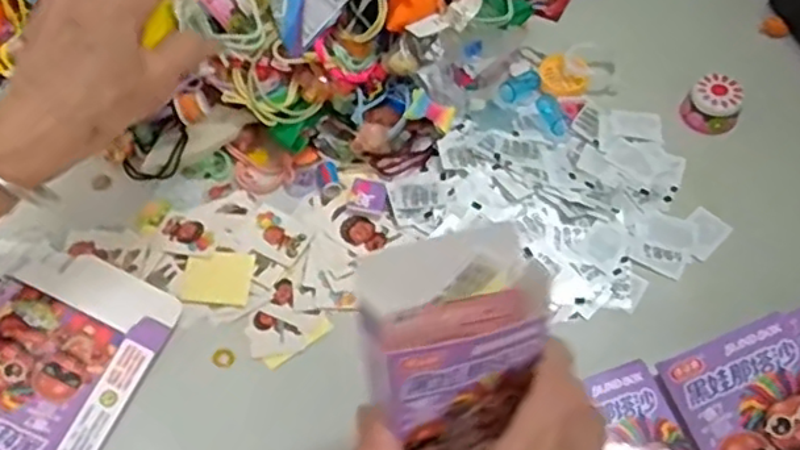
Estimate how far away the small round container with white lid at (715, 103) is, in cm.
47.2
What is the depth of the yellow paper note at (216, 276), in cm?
42.6
